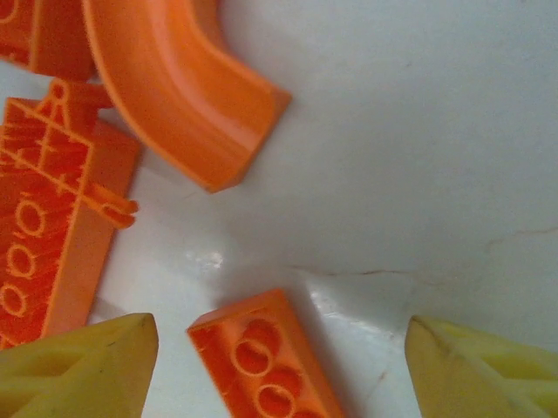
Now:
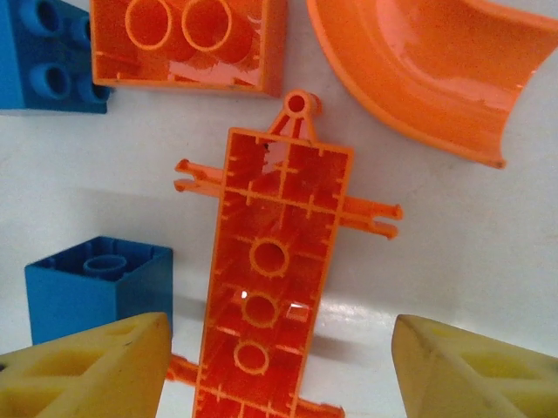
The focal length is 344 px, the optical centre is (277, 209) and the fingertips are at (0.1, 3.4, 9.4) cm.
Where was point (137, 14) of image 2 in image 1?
out of view
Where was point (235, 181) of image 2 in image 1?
[9, 145]
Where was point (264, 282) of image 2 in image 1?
[26, 238]
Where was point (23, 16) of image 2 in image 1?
out of view
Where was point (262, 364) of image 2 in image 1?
[21, 308]
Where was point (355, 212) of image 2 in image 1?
[94, 197]
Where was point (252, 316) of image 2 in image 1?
[15, 265]
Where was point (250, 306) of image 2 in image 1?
[14, 257]
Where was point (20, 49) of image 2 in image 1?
out of view
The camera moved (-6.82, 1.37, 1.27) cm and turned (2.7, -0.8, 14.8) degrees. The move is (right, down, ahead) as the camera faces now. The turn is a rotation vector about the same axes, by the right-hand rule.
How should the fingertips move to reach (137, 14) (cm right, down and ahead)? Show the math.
Match in image 1: out of view, so can't triangulate
Depth ≈ 8.7 cm
Right of the camera = (x - centre x) · depth / focal length = (137 - 277) · 8.7 / 344 = -3.5 cm
Down from the camera = (y - centre y) · depth / focal length = (14 - 209) · 8.7 / 344 = -4.9 cm
From the fingertips = (right, down, depth) - fingertips = (-3.5, -4.9, 8.7) - (0.1, 3.4, 9.4) = (-3.6, -8.3, -0.7) cm
Between the fingers? no
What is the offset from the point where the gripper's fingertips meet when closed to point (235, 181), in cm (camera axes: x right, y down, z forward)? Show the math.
Match in image 1: (9, 145)
Lens distortion: small
With the camera's turn undone = (9, 145) rotated by (-2.7, 0.8, -14.8) degrees = (12, 231)
Shift in x = 12 - 235 = -223 px
Pixels from centre = 12 - 277 = -265 px
Depth = (focal length · move right - pixels from centre · move ahead) / shift = (344 · (-6.82) - (-265) · 1.27) / (-223) = (-2346.08 - (-336.55)) / (-223) = -2009.53 / (-223) = 9.0 cm
Right of the camera = (x - centre x) · depth / focal length = (235 - 277) · 9.0 / 344 = -1.1 cm
Down from the camera = (y - centre y) · depth / focal length = (181 - 209) · 9.0 / 344 = -0.7 cm
From the fingertips = (right, down, depth) - fingertips = (-1.1, -0.7, 9.0) - (0.1, 3.4, 9.4) = (-1.2, -4.1, -0.4) cm
Between the fingers? no
